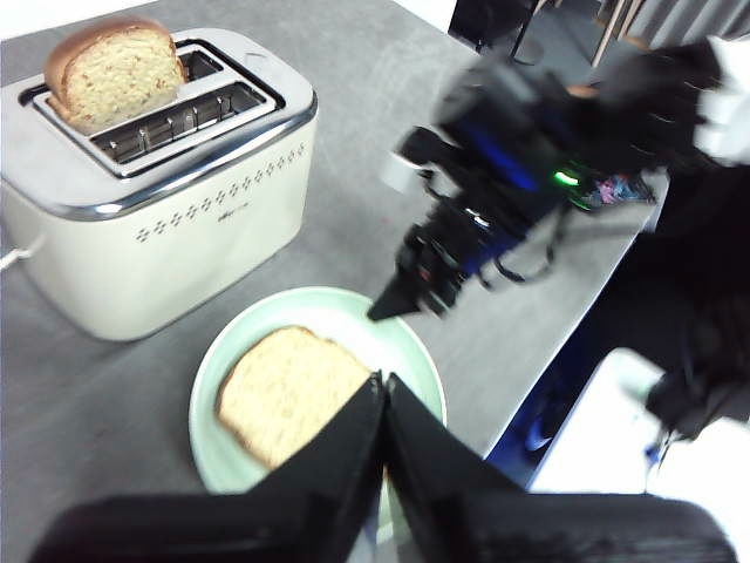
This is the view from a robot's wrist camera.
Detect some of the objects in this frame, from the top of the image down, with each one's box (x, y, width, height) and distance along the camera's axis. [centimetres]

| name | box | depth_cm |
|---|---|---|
| bread slice | [45, 18, 140, 117] | 39.8 |
| cream toaster | [0, 28, 318, 312] | 36.4 |
| light green plate | [189, 287, 257, 207] | 49.2 |
| bread slice | [217, 326, 153, 143] | 43.4 |

